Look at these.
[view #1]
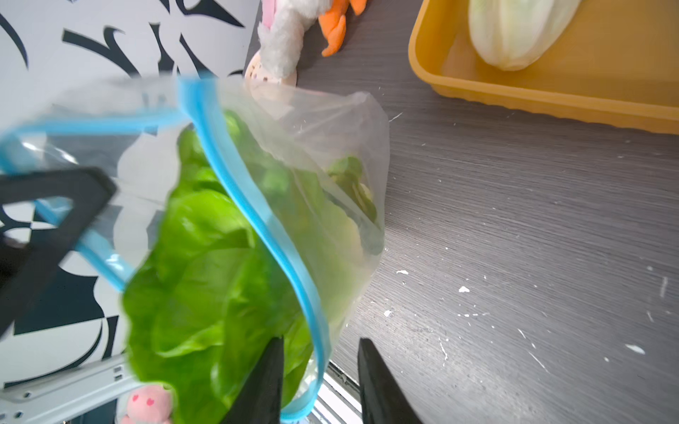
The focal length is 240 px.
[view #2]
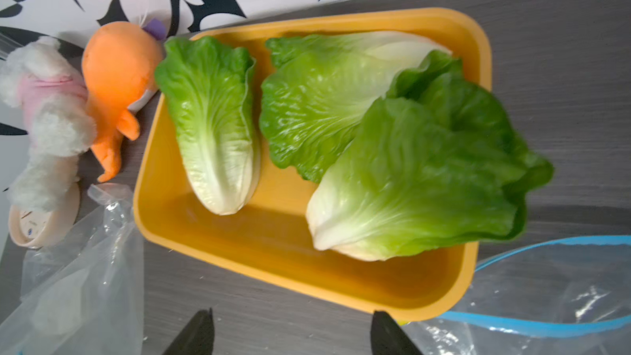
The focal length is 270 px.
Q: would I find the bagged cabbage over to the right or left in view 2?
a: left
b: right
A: a
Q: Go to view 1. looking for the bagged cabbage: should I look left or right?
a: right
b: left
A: a
